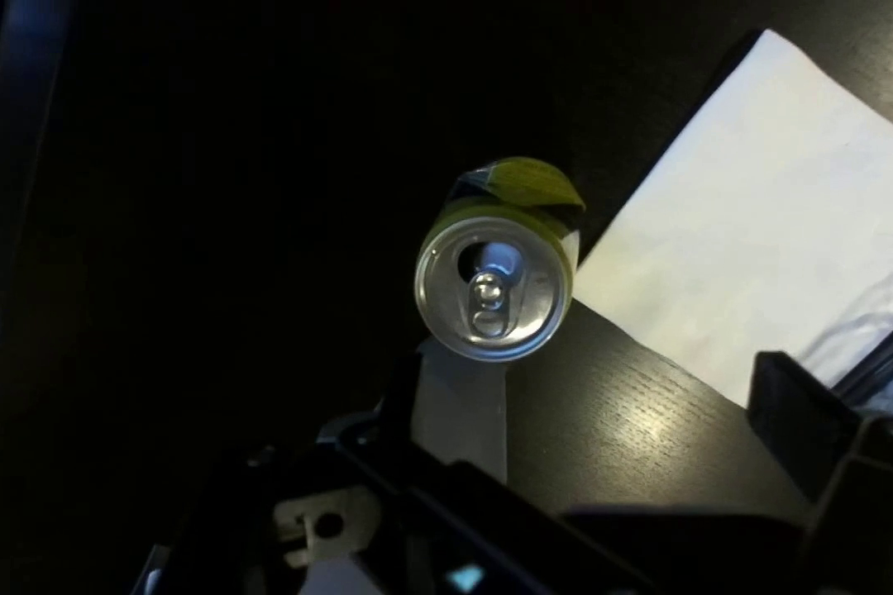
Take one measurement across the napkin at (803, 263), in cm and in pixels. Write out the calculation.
Real span ≈ 16.4 cm
Edge pixels: (663, 154), (891, 331)
Apparent span = √((891 − 663)² + (331 − 154)²) = 289 px
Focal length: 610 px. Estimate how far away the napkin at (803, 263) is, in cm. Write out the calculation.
Distance from the camera = focal length × real span / apparent span = 610 × 16.4 / 289 = 34.6 cm
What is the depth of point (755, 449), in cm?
38.3
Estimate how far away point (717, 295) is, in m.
0.346
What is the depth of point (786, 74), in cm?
29.9
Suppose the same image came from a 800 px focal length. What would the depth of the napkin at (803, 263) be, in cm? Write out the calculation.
Distance from the camera = focal length × real span / apparent span = 800 × 16.4 / 289 = 45.4 cm
